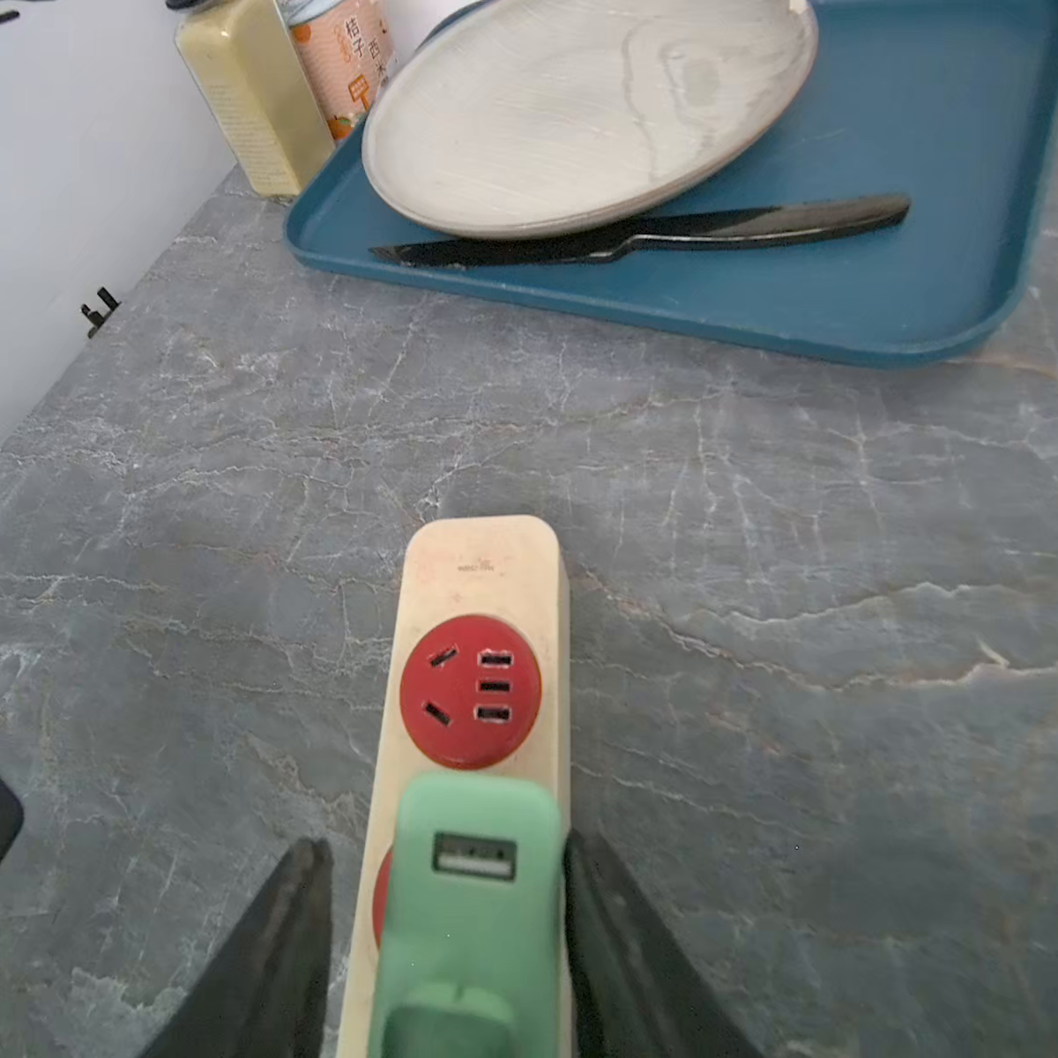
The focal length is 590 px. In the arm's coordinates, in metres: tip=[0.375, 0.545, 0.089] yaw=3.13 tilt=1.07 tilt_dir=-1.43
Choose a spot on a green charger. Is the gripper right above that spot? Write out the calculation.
Green charger: pixel (473, 925)
Where the gripper would land: (450, 865)
Error right in the image ≈ 0.005 m
Error up in the image ≈ -0.008 m
Image right, in the arm's axes = (cos(yaw), sin(yaw)) = (cos(3.13), sin(3.13)) = (-1.000, 0.012)
Image up, in the arm's axes = (-sin(yaw), cos(yaw)) = (-0.012, -1.000)
Move = error right · image right + error up · image up = 0.005 · (-1.000, 0.012) + (-0.008) · (-0.012, -1.000) = (-0.005, 0.008) m
New position = tip + move = (0.375, 0.545) + (-0.005, 0.008) = (0.370, 0.553) m
Distance to move = √((-0.005)² + 0.008²) = 0.009 m
Lined up (within 0.02 m)? 0.009 < 0.02, so yes
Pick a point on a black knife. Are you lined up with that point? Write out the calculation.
Black knife: pixel (670, 234)
Where the gripper would land: (450, 865)
Error right in the image ≈ 0.076 m
Error up in the image ≈ 0.212 m
Image right, in the arm's axes = (cos(yaw), sin(yaw)) = (cos(3.13), sin(3.13)) = (-1.000, 0.012)
Image up, in the arm's axes = (-sin(yaw), cos(yaw)) = (-0.012, -1.000)
Move = error right · image right + error up · image up = 0.076 · (-1.000, 0.012) + 0.212 · (-0.012, -1.000) = (-0.079, -0.211) m
New position = tip + move = (0.375, 0.545) + (-0.079, -0.211) = (0.296, 0.334) m
Distance to move = √((-0.079)² + (-0.211)²) = 0.225 m
Lined up (within 0.02 m)? 0.225 ≥ 0.02, so no
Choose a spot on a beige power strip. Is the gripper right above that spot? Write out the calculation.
Beige power strip: pixel (478, 569)
Where the gripper would land: (450, 865)
Error right in the image ≈ -0.003 m
Error up in the image ≈ 0.073 m
Image right, in the arm's axes = (cos(yaw), sin(yaw)) = (cos(3.13), sin(3.13)) = (-1.000, 0.012)
Image up, in the arm's axes = (-sin(yaw), cos(yaw)) = (-0.012, -1.000)
Move = error right · image right + error up · image up = -0.003 · (-1.000, 0.012) + 0.073 · (-0.012, -1.000) = (0.002, -0.073) m
New position = tip + move = (0.375, 0.545) + (0.002, -0.073) = (0.377, 0.472) m
Distance to move = √(0.002² + (-0.073)²) = 0.073 m
Lined up (within 0.02 m)? 0.073 ≥ 0.02, so no
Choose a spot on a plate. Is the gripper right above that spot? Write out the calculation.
Plate: pixel (580, 112)
Where the gripper would land: (450, 865)
Error right in the image ≈ 0.051 m
Error up in the image ≈ 0.306 m
Image right, in the arm's axes = (cos(yaw), sin(yaw)) = (cos(3.13), sin(3.13)) = (-1.000, 0.012)
Image up, in the arm's axes = (-sin(yaw), cos(yaw)) = (-0.012, -1.000)
Move = error right · image right + error up · image up = 0.051 · (-1.000, 0.012) + 0.306 · (-0.012, -1.000) = (-0.055, -0.305) m
New position = tip + move = (0.375, 0.545) + (-0.055, -0.305) = (0.320, 0.240) m
Distance to move = √((-0.055)² + (-0.305)²) = 0.310 m
Lined up (within 0.02 m)? 0.310 ≥ 0.02, so no
